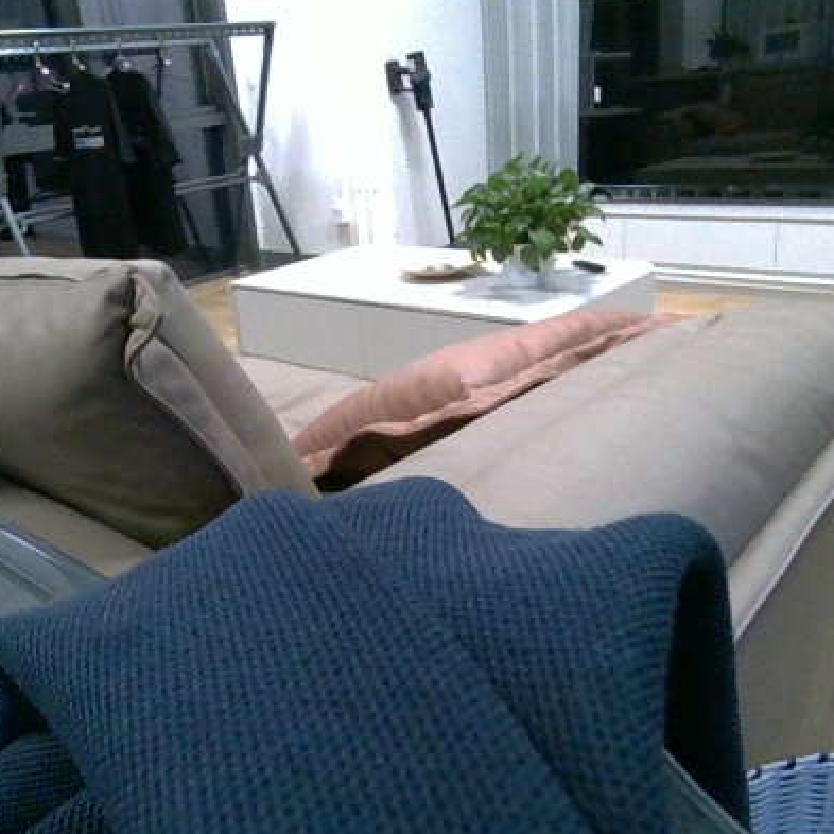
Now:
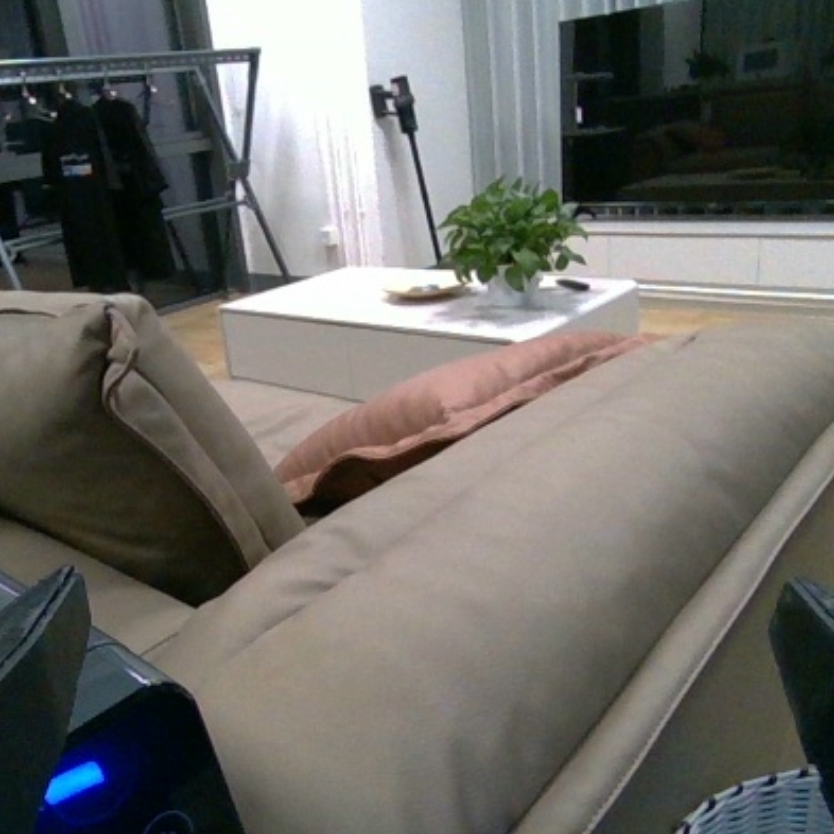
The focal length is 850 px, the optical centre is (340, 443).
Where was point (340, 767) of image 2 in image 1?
hidden
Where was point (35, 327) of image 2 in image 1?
[56, 292]
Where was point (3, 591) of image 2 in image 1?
[33, 552]
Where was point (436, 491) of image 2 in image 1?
[460, 466]
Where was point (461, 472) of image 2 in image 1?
[484, 448]
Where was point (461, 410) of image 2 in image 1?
[482, 387]
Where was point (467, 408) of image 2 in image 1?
[488, 385]
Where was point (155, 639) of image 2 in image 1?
hidden
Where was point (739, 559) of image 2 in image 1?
[768, 540]
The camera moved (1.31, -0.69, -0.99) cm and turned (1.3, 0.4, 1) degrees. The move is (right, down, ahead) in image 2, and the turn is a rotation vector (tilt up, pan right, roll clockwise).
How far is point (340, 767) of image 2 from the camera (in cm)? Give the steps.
Match in image 1: hidden, so can't triangulate
Depth by eye ≈ 37.8 cm
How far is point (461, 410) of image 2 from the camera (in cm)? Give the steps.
Match in image 1: (482, 387)
Lens distortion: small
With the camera's turn undone = (482, 387) rotated by (-1.3, -0.4, -1) degrees = (475, 404)
Shift in x = 475 - 461 = 14 px
Pixels from centre = 475 - 340 = 135 px
Depth = (focal length · move right - pixels from centre · move ahead) / shift = (850 · 1.31 - 135 · (-0.99)) / 14 = (1113.5 - (-133.65)) / 14 = 1247.15 / 14 = 89.1 cm
